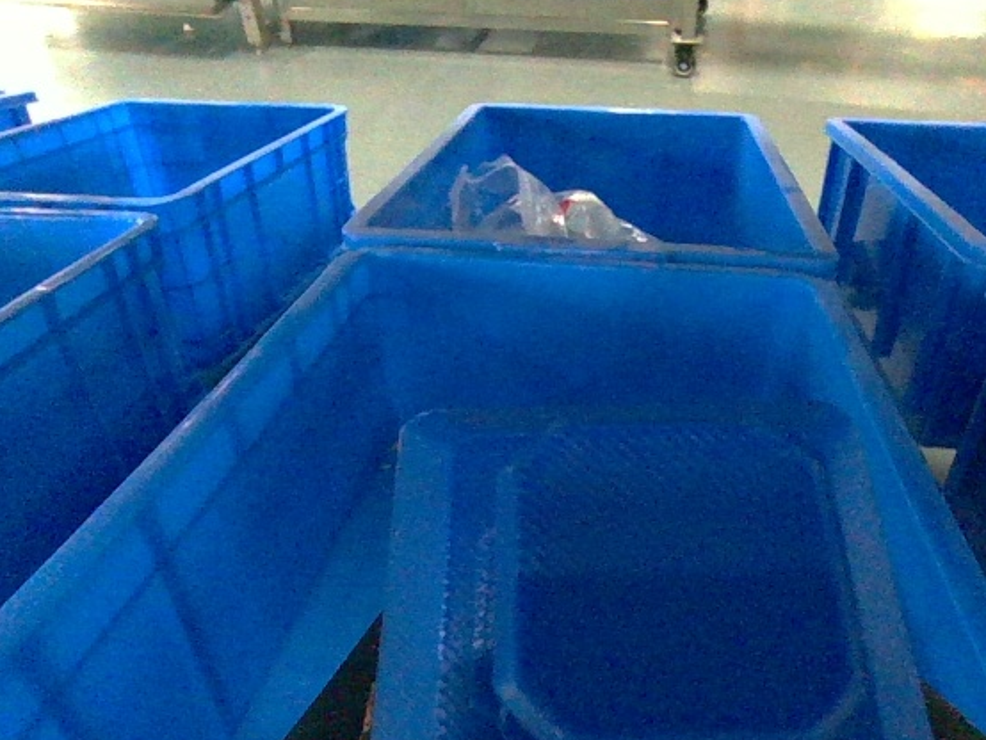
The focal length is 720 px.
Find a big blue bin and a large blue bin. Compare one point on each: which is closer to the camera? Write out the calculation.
Big blue bin: pixel (561, 625), depth ~ 6.2 cm
Large blue bin: pixel (244, 182), depth ~ 68.3 cm
Comparison: 6.2 < 68.3
Closer: big blue bin
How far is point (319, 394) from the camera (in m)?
0.43
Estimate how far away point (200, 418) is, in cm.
31.7
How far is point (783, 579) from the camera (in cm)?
6.4
